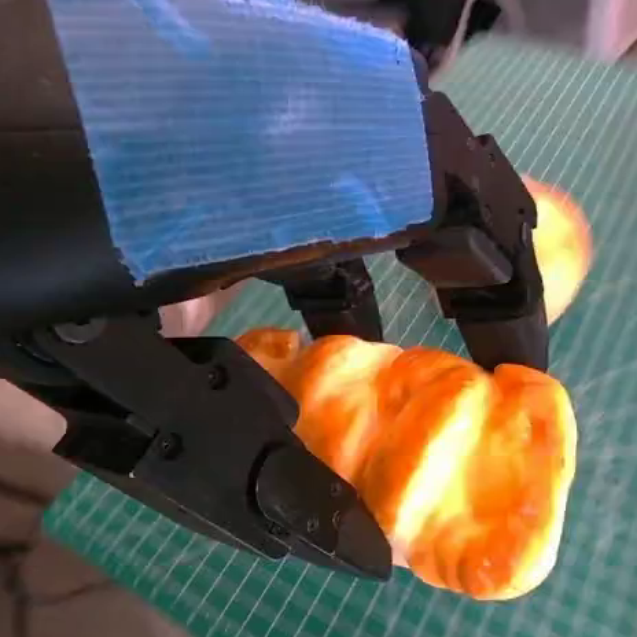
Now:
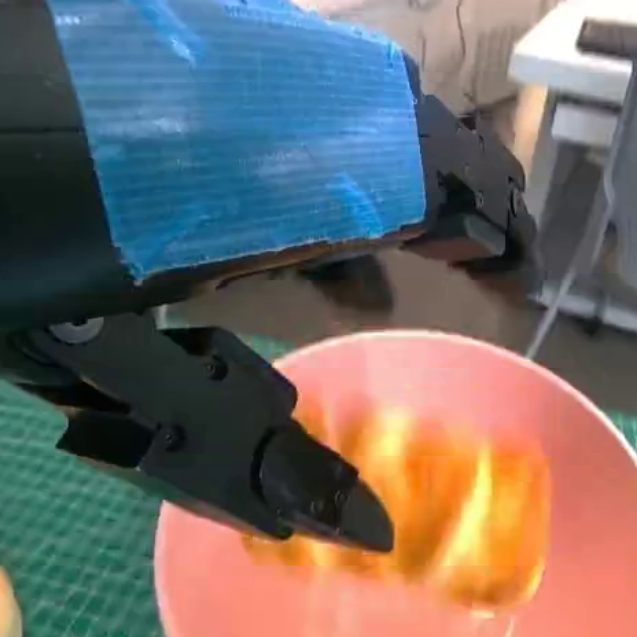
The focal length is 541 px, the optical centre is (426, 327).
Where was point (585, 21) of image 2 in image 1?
out of view
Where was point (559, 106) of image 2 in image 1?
out of view
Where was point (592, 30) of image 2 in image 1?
out of view
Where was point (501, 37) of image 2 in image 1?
out of view
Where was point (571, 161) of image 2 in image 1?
out of view
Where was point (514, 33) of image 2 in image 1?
out of view
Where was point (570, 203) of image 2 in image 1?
out of view
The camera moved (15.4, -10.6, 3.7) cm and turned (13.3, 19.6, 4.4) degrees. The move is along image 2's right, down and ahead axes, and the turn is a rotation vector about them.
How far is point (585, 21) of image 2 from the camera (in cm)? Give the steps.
Match in image 1: out of view, so can't triangulate
Depth ≈ 91.6 cm
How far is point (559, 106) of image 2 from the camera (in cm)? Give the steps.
Match in image 1: out of view, so can't triangulate
Depth ≈ 89.6 cm
